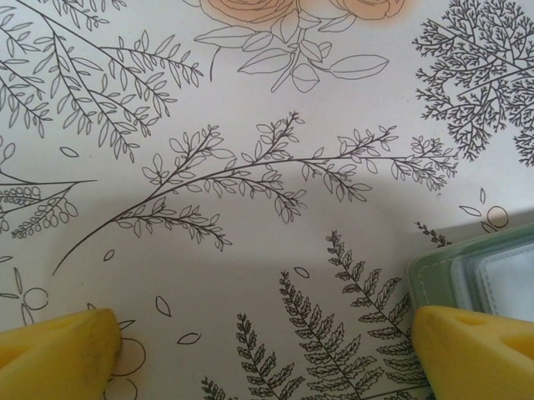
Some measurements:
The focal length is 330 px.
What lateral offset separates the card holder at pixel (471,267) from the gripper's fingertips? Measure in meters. Right: 0.056m
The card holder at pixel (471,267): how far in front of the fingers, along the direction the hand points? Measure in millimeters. 6mm
